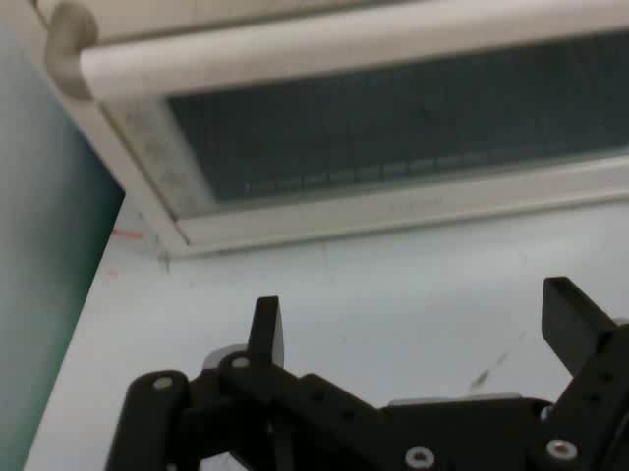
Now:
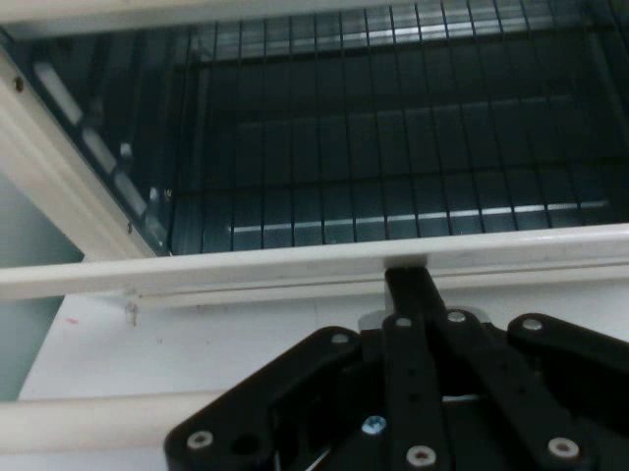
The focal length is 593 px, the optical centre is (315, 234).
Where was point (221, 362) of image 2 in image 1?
[245, 297]
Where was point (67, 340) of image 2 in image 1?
[109, 290]
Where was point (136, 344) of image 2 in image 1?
[170, 288]
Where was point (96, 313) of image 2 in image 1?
[132, 266]
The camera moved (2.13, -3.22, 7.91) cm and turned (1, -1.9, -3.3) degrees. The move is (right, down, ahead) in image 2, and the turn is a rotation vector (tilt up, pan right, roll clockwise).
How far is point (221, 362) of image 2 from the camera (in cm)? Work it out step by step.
In image 1: (245, 297)
Lens distortion: small
Without the rotation = (245, 297) rotated by (-1, 1.9, 3.3) degrees = (261, 304)
Disparity in y = 304 − 362 = -58 px
Pixels from centre = 304 − 234 = 70 px
Depth = (focal length × move down − pixels from centre × move ahead) ÷ disparity = (593 × (-3.22) − 70 × 7.91) ÷ (-58) = (-1909.46 − 553.7) ÷ (-58) = -2463.16 ÷ (-58) = 42.5 cm
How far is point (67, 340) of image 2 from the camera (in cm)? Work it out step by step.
In image 1: (109, 290)
Lens distortion: small
Without the rotation = (109, 290) rotated by (-1, 1.9, 3.3) degrees = (127, 288)
Disparity in x = 127 − 67 = 60 px
Pixels from centre = 127 − 315 = -188 px
Depth = (focal length × move right − pixels from centre × move ahead) ÷ disparity = (593 × 2.13 − (-188) × 7.91) ÷ 60 = (1263.09 − (-1487.08)) ÷ 60 = 2750.17 ÷ 60 = 45.8 cm
